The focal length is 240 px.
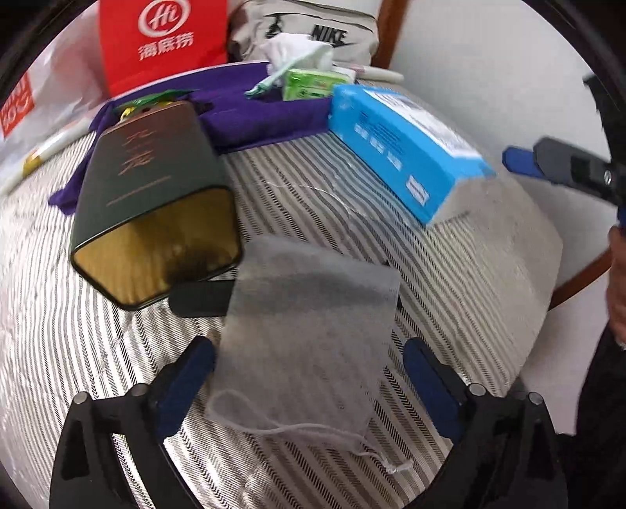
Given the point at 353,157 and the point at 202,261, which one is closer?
the point at 202,261

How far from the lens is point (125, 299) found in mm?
100

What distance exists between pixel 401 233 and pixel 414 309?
6.0 cm

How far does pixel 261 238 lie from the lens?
5.84 inches

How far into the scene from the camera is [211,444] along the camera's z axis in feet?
0.288

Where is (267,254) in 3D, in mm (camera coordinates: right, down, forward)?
(-25, -10, 143)

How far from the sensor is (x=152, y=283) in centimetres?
10.5

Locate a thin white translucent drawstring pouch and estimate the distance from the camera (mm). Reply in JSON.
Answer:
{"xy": [309, 333], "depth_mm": 124}

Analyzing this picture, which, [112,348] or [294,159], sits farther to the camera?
[294,159]

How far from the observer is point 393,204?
0.594 ft

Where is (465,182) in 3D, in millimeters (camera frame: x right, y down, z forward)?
(109, -62, 133)

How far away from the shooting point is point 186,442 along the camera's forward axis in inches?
3.36

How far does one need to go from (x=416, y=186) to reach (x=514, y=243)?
167mm

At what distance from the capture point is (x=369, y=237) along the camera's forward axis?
16.2cm

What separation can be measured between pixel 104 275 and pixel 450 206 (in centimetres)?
22.5

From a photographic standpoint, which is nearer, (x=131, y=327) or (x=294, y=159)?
(x=131, y=327)

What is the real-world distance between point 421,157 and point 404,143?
1.9 cm

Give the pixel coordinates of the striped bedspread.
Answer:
(98, 352)

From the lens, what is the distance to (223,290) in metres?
0.125
